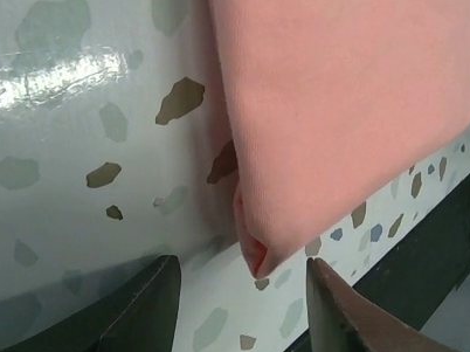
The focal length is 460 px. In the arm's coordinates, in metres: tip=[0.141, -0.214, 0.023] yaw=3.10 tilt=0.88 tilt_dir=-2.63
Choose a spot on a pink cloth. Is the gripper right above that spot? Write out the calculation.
Pink cloth: pixel (366, 16)
Where the gripper would land: (202, 243)
Error right in the image ≈ 0.059 m
Error up in the image ≈ 0.074 m
Image right, in the arm's axes = (cos(yaw), sin(yaw)) = (cos(3.10), sin(3.10)) = (-0.999, 0.042)
Image up, in the arm's axes = (-sin(yaw), cos(yaw)) = (-0.042, -0.999)
Move = error right * image right + error up * image up = 0.059 * (-0.999, 0.042) + 0.074 * (-0.042, -0.999) = (-0.062, -0.071) m
Target = tip + move = (0.141, -0.214) + (-0.062, -0.071) = (0.079, -0.285) m
Length of the move = sqrt((-0.062)^2 + (-0.071)^2) = 0.094 m
Lined up (within 0.02 m)? 0.094 >= 0.02, so no
